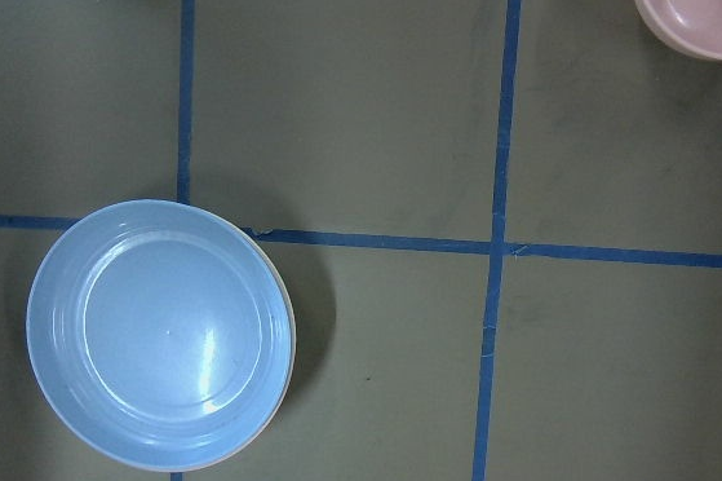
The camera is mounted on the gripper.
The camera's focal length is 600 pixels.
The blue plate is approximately 20 cm in width.
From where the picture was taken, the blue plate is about 48 cm away.
